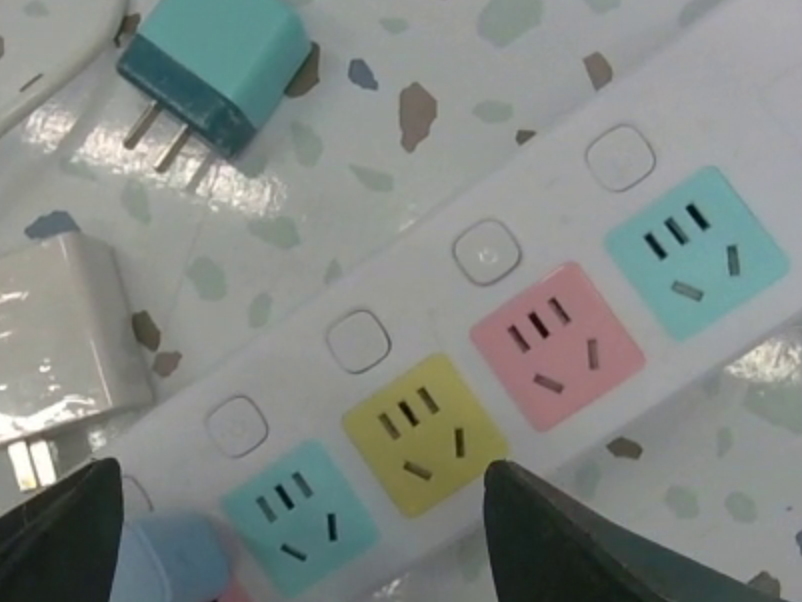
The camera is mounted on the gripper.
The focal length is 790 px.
Would the white power strip get closer to the centre if the camera's view shifted right?
yes
Shifting the white power strip which way, right or left in the camera view, would widen the horizontal gap between it and the teal USB plug?
right
If a loop walks image rows from top to bottom, which of the white power strip or the teal USB plug does it hit first?
the teal USB plug
Which side edge of the image, right or left, would the teal USB plug reach if pushed sideways along the longest route out?
right
